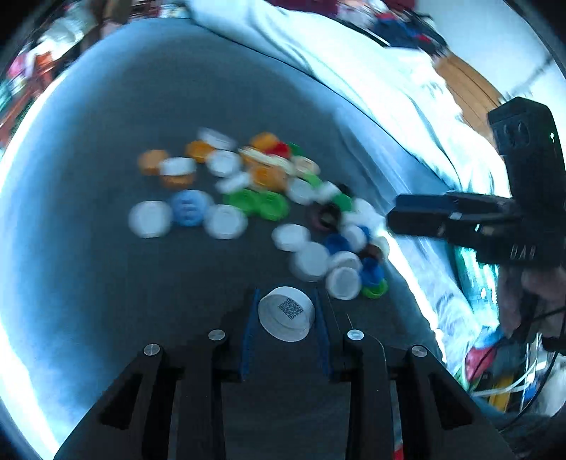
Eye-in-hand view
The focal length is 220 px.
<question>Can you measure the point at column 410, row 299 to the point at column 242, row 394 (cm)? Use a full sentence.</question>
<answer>The point at column 242, row 394 lies at a distance from the point at column 410, row 299 of about 22.4 centimetres.</answer>
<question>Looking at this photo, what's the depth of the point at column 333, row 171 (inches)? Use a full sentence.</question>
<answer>Relative to the camera, the point at column 333, row 171 sits at a depth of 11.6 inches.</answer>
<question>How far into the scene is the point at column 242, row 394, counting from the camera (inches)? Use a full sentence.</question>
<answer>The point at column 242, row 394 sits 5.3 inches from the camera.</answer>
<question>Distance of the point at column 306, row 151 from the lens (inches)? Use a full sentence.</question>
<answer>From where the picture was taken, the point at column 306, row 151 is about 11.6 inches away.</answer>
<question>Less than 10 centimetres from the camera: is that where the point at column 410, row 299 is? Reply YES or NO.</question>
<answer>NO</answer>
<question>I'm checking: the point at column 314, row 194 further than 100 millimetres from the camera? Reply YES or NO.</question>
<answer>YES</answer>
